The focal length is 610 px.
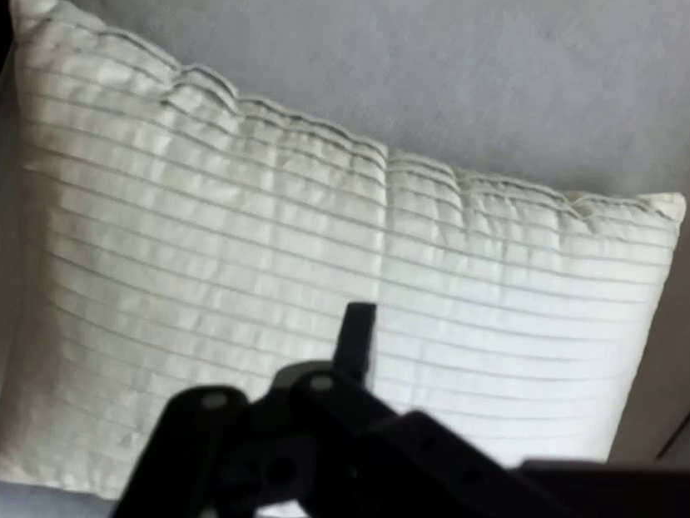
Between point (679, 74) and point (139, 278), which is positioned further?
point (679, 74)

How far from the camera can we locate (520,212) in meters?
0.350

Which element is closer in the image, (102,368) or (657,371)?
(102,368)

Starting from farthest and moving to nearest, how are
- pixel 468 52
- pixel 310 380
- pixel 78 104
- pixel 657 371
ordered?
1. pixel 657 371
2. pixel 468 52
3. pixel 78 104
4. pixel 310 380

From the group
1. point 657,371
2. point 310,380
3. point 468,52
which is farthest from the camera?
point 657,371

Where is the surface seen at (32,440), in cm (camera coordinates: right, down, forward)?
(-17.8, 10.5, 37.2)

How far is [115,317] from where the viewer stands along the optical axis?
34.3 cm

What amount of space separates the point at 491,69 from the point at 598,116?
0.279ft

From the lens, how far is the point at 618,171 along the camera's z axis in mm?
432

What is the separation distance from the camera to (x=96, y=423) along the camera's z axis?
0.360m

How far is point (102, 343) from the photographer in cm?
34.7

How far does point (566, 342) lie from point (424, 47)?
0.213 metres

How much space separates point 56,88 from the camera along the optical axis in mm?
331

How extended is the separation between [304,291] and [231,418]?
23.7cm

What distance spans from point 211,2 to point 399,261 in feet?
0.669

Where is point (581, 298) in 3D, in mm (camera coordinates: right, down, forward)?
(141, 24, 351)

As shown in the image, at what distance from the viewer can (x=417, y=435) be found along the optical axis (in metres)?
0.091

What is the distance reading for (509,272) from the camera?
0.356 m

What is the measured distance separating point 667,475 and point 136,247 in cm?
29.5

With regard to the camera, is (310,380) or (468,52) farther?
(468,52)

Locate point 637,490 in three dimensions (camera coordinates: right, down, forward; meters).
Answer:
(0.044, 0.035, 0.086)

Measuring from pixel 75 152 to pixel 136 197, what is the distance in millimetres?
37

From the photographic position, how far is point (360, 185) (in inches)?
13.51
